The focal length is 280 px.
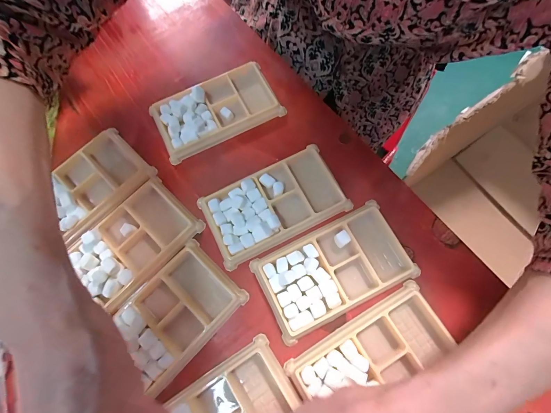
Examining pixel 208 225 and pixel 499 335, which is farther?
pixel 208 225

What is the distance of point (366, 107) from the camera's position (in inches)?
16.79

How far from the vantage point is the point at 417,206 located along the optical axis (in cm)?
27.8

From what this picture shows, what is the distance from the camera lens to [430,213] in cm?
27.5

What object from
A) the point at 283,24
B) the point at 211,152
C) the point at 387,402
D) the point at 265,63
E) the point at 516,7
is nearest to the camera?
the point at 387,402

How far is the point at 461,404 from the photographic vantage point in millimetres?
160

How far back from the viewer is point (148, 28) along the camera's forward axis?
36.1 centimetres

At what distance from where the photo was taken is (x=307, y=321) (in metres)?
0.239

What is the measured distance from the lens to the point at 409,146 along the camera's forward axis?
0.741 metres

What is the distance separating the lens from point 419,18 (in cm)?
23.9

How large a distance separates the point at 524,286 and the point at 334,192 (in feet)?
0.518

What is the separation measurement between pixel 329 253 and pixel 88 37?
0.964ft

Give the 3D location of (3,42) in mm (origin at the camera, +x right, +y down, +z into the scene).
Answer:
(-169, -102, 171)

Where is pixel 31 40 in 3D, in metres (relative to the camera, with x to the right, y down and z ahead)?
(-0.172, -0.117, 0.194)

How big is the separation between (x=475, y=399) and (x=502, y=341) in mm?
37

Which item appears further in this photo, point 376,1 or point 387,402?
point 376,1

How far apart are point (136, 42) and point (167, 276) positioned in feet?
0.999

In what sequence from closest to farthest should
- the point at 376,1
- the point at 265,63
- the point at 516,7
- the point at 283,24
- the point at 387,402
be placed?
the point at 387,402
the point at 516,7
the point at 376,1
the point at 265,63
the point at 283,24

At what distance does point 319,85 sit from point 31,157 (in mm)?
346

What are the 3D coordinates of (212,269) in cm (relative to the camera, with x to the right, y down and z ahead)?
(-5.9, 5.9, 25.7)

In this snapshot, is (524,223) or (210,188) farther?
(524,223)

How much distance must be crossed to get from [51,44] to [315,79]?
0.988 ft

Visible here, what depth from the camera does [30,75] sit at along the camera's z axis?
186mm
